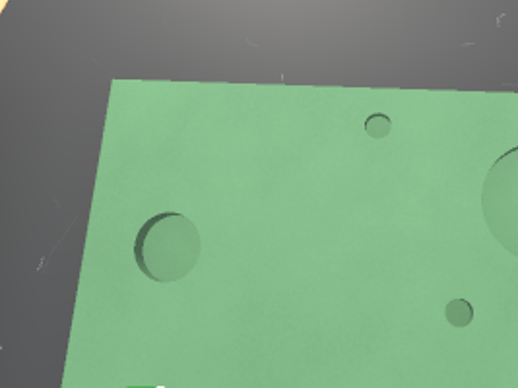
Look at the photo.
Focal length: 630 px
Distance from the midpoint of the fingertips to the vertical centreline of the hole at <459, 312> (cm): 3 cm
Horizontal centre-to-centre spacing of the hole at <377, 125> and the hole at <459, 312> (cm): 6 cm
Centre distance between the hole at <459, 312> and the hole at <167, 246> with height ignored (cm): 8 cm
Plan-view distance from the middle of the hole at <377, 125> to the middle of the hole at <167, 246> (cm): 7 cm
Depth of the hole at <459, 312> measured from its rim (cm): 1 cm
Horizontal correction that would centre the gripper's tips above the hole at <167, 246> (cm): 7 cm
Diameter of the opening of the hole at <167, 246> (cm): 2 cm
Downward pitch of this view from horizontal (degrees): 73°
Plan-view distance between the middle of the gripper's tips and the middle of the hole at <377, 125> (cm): 8 cm
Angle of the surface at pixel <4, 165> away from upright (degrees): 90°
